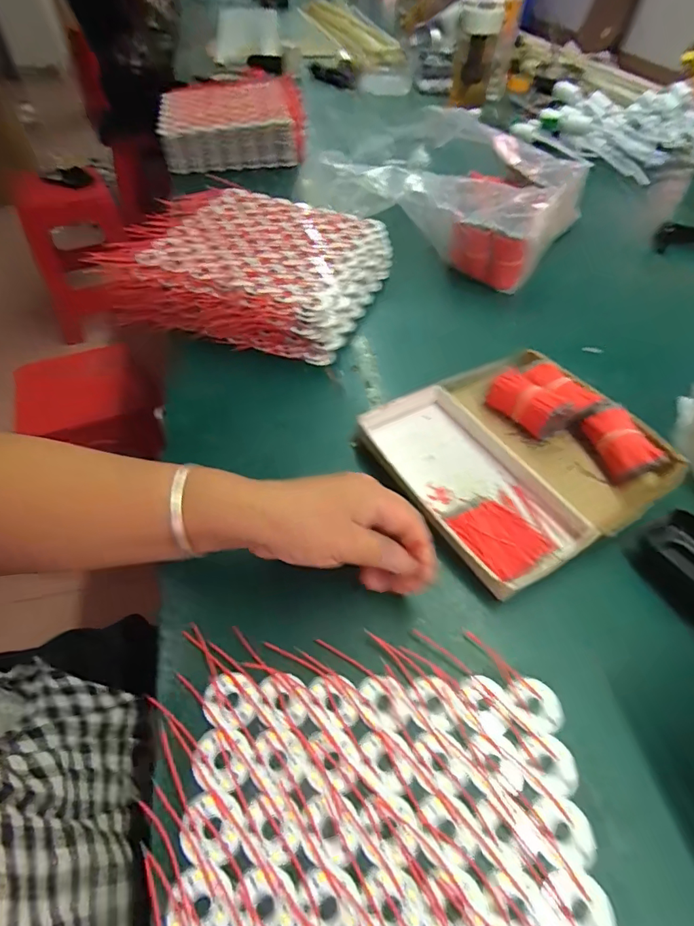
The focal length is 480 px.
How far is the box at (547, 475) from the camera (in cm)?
40.9
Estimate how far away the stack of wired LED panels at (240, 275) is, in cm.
58.1
